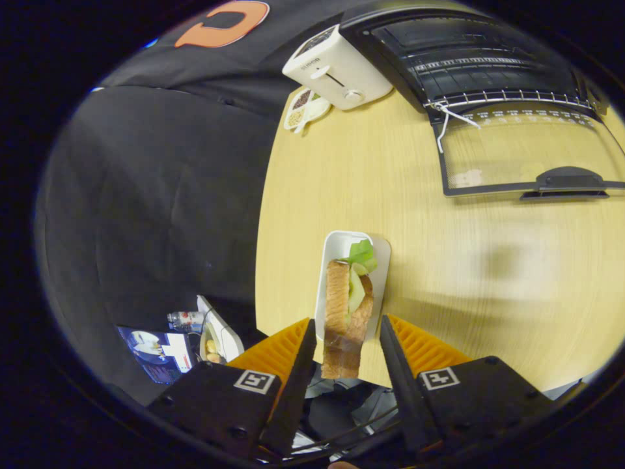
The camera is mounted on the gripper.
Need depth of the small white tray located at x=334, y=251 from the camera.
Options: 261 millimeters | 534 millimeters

261 millimeters

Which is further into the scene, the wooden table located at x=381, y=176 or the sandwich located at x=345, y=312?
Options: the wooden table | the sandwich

the wooden table

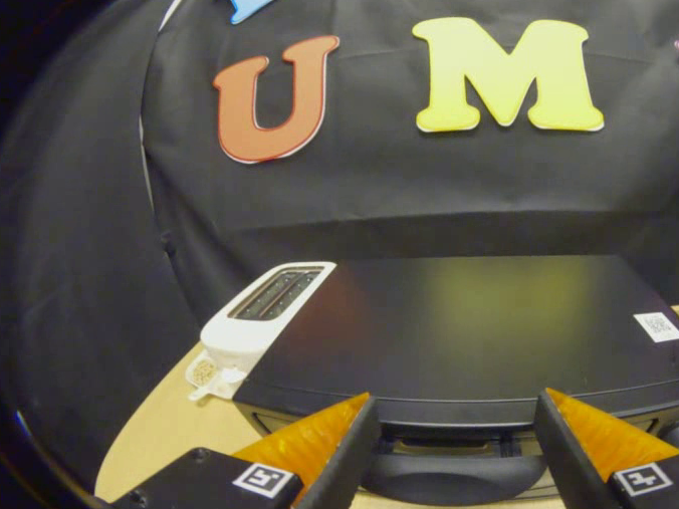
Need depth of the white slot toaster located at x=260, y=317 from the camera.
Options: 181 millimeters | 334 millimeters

334 millimeters

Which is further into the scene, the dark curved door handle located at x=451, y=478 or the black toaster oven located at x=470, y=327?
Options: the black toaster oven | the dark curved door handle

the black toaster oven

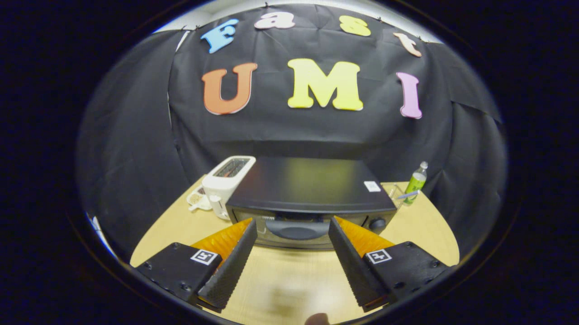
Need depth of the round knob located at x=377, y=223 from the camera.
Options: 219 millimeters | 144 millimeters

219 millimeters

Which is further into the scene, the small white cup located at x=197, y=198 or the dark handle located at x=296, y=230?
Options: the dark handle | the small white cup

the small white cup

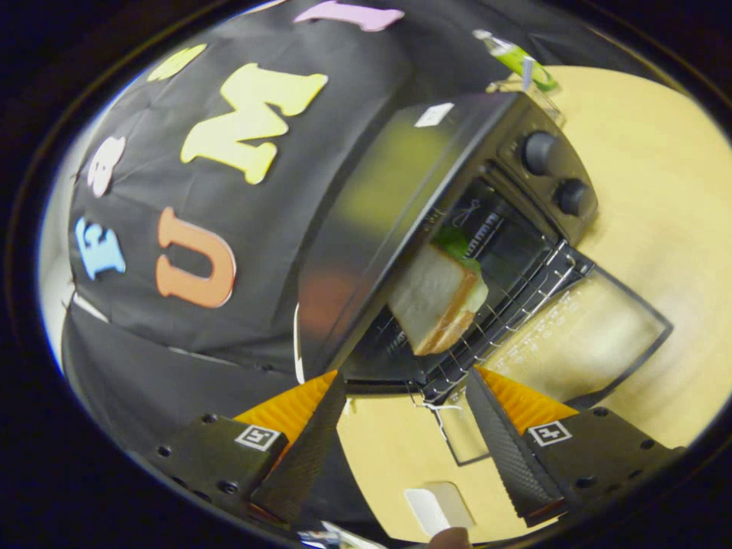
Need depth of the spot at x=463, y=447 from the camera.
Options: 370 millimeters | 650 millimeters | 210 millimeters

210 millimeters

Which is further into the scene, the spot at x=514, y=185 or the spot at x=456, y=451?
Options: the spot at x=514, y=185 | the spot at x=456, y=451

the spot at x=456, y=451

